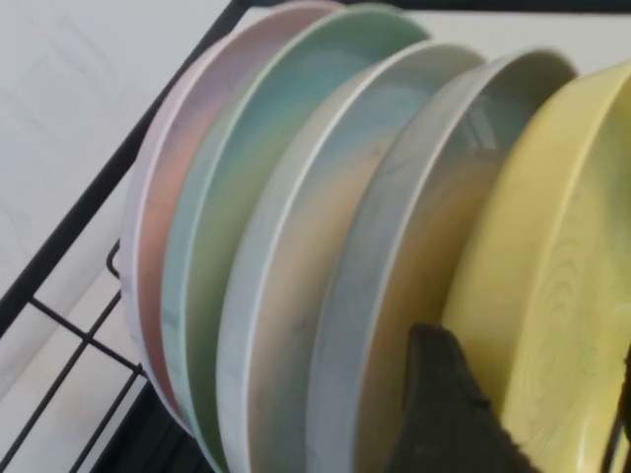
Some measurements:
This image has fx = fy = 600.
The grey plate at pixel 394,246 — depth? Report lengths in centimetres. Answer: It's about 11.1 centimetres away.
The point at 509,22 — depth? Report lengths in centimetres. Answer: It's about 45.0 centimetres away.
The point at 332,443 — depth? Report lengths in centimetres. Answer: It's about 11.5 centimetres away.
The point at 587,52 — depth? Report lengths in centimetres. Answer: It's about 40.0 centimetres away.
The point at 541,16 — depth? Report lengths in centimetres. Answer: It's about 43.8 centimetres away.
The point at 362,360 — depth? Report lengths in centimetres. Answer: It's about 11.1 centimetres away.
